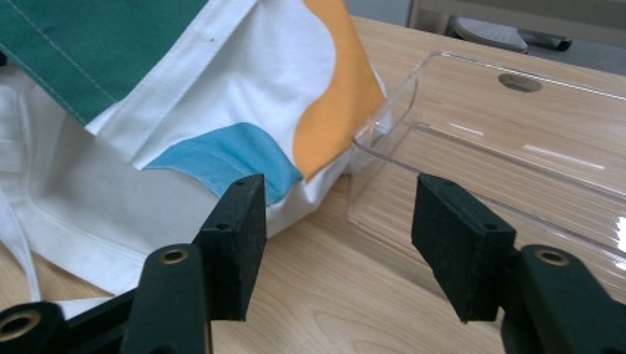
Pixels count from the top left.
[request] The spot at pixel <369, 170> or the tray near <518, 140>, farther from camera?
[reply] The tray near <518, 140>.
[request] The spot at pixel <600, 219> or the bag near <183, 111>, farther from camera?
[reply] The spot at pixel <600, 219>.
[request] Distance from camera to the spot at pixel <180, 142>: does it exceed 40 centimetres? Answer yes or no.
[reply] No.
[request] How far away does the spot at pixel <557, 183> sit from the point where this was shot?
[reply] Approx. 27.4 centimetres.
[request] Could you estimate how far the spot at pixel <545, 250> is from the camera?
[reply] Approx. 6.8 centimetres.
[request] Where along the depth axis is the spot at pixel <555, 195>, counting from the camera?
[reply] Approx. 26.6 centimetres.
